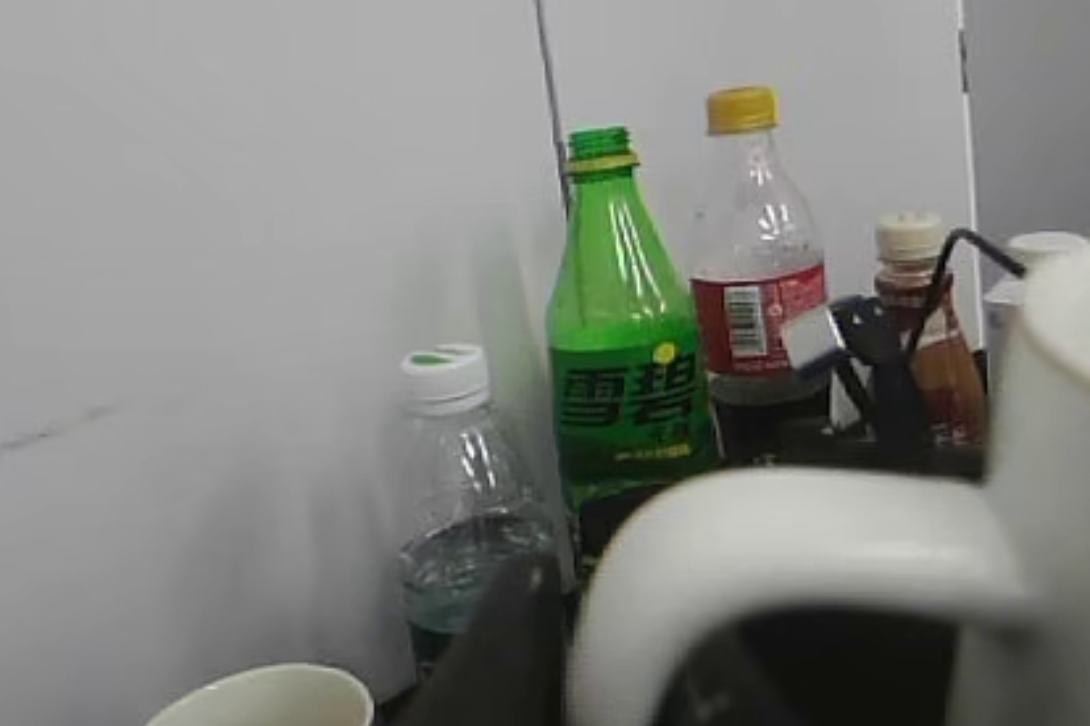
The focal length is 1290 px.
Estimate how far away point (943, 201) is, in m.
0.865
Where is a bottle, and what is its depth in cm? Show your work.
Position in the image: (756, 272)
Edges: (739, 88), (775, 446)
Size in the image = √((775 - 739)² + (446 - 88)²) = 360 px
Physical size ≈ 16.4 cm
Depth = focal length · physical size / size in the image = 1290 · 16.4 / 360 = 58.8 cm
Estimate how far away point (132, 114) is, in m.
0.467
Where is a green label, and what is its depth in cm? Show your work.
Position in the image: (633, 419)
Edges: (557, 422), (703, 402)
Size in the image = √((703 - 557)² + (422 - 402)²) = 147 px
Physical size ≈ 5.9 cm
Depth = focal length · physical size / size in the image = 1290 · 5.9 / 147 = 51.8 cm
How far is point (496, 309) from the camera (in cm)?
59.5
